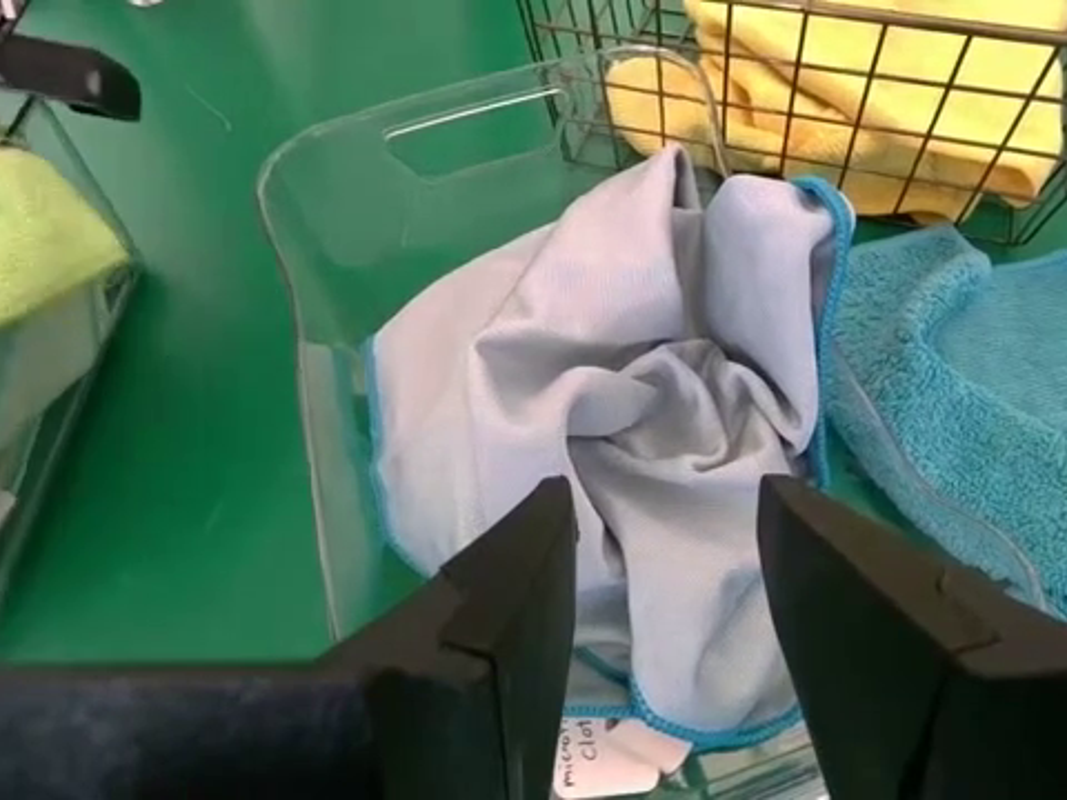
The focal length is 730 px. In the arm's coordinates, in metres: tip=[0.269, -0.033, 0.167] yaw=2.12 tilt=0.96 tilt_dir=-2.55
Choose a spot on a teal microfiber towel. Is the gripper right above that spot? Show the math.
Teal microfiber towel: at (1012, 374)
Going straight down, the gripper lands at: (662, 709)
Error right in the image ≈ 0.156 m
Error up in the image ≈ 0.139 m
Image right, in the arm's axes = (cos(yaw), sin(yaw)) = (cos(2.12), sin(2.12)) = (-0.522, 0.853)
Image up, in the arm's axes = (-sin(yaw), cos(yaw)) = (-0.853, -0.522)
Move = error right × image right + error up × image up = 0.156 × (-0.522, 0.853) + 0.139 × (-0.853, -0.522) = (-0.200, 0.061) m
Target = tip + move = (0.269, -0.033) + (-0.200, 0.061) = (0.069, 0.028) m
Length of the move = √((-0.200)² + 0.061²) = 0.209 m
Lined up (within 0.02 m)? 0.209 ≥ 0.02, so no
